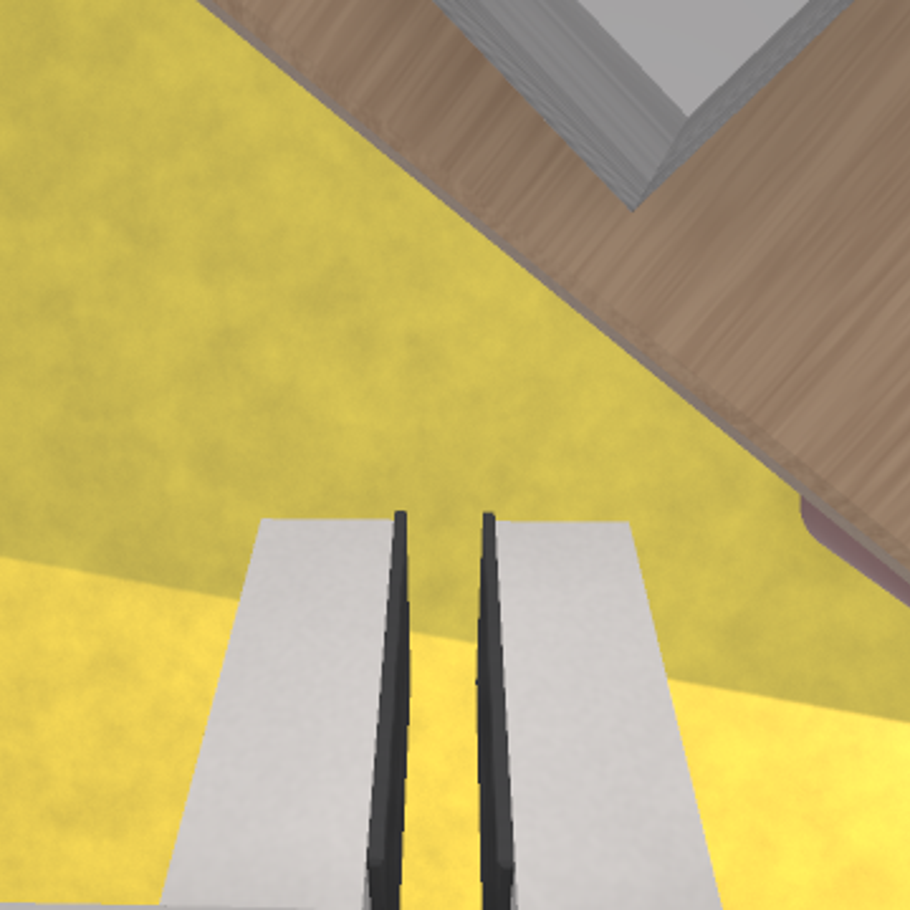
* **gripper lateral delta to pixel (x=610, y=190) (centimetres):** right: 2.0
* **TCP approach offset of pixel (x=534, y=56) (centimetres):** 3.8
* **TCP advance needed to reach pixel (x=610, y=190) (centimetres):** 5.1
